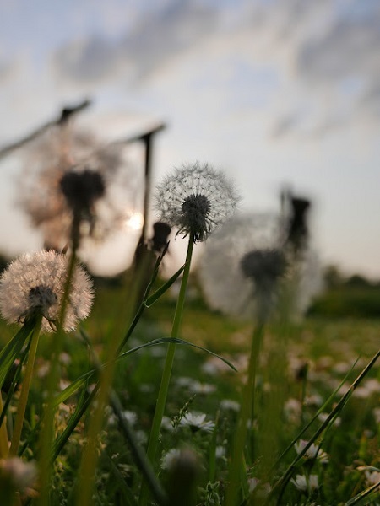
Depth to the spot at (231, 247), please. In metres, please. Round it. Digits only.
0.48
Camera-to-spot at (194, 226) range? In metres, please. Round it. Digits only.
0.50
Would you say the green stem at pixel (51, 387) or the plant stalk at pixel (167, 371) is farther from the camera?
plant stalk
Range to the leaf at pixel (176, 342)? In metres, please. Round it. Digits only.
0.48
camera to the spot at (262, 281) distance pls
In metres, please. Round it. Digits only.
0.46
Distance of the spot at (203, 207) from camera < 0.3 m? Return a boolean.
false
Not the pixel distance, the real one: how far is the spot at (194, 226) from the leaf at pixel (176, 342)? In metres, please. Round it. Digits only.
0.06
